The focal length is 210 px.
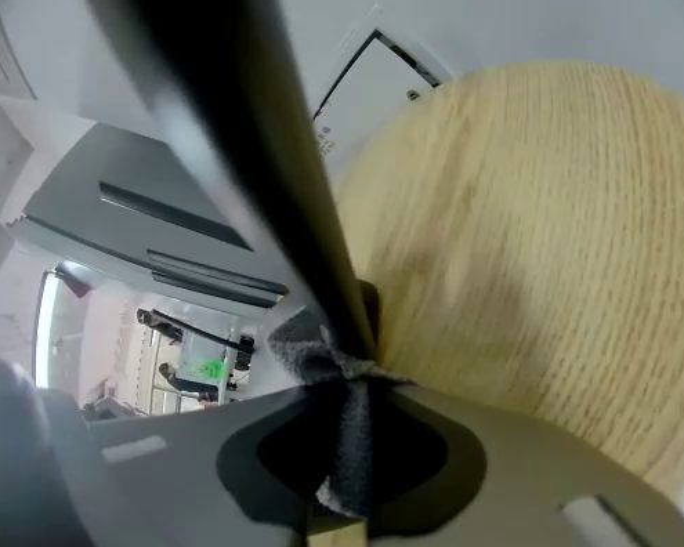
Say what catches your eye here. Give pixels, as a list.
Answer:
- small grey cloth (343,417)
- black antenna (272,163)

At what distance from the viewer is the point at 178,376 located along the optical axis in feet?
2.81

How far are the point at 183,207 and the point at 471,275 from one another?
2.162 feet

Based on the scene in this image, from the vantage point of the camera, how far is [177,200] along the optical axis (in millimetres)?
479

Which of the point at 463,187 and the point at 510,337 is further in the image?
the point at 463,187

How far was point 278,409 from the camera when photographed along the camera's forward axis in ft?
0.22

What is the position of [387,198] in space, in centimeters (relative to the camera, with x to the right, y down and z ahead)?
(4.2, -7.1, 18.7)

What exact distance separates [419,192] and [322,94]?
0.23 metres

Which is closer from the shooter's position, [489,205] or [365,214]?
[489,205]

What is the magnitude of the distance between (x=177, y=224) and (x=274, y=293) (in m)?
0.32

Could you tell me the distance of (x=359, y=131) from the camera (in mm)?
286

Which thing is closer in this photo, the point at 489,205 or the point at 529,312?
the point at 529,312

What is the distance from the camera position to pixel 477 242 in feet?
0.31

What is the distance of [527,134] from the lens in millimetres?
77

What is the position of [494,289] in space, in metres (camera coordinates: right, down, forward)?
(0.068, 0.007, 0.081)

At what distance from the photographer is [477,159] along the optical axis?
10.6 cm

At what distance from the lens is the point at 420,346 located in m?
0.11

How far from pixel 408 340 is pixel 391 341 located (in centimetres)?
1.4
